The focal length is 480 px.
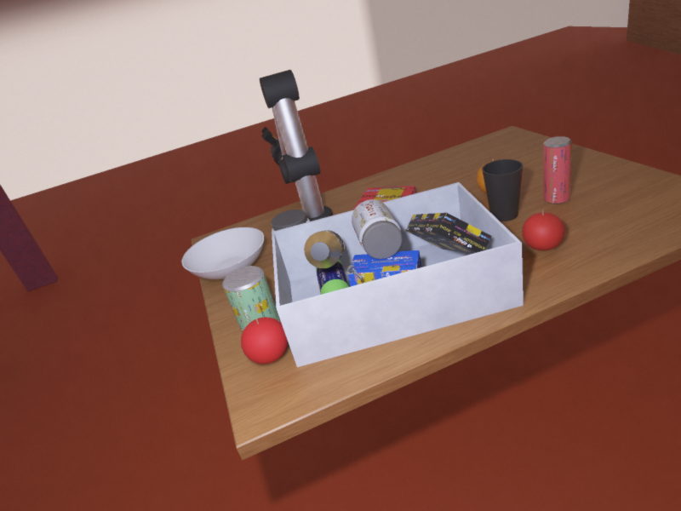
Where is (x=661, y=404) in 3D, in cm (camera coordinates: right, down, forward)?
(88.6, 41.2, 132.8)

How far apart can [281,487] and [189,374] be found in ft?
2.240

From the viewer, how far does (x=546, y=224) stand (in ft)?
2.823

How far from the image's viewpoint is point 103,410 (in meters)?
1.798

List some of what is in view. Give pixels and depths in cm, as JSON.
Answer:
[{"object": "jar", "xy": [376, 229], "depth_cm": 80.7}, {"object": "can", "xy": [557, 169], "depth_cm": 98.8}, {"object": "bowl", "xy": [224, 252], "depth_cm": 114.8}, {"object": "cup", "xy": [503, 187], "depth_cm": 97.0}]

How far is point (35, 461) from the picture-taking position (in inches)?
65.03

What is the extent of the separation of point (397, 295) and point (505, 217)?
1.322 ft

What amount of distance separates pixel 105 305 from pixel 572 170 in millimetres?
2241

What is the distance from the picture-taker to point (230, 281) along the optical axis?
0.831 meters

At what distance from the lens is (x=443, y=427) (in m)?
1.416

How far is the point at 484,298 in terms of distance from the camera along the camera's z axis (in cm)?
76.5

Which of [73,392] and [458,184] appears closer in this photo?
[458,184]

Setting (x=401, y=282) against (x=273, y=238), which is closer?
(x=401, y=282)

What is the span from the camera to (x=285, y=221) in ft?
3.316

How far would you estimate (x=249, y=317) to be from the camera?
83.6cm

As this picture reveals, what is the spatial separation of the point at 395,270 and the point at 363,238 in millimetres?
77

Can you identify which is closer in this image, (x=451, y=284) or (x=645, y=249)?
(x=451, y=284)

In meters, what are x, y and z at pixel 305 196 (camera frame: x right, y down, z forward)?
(-0.083, -0.138, 1.126)
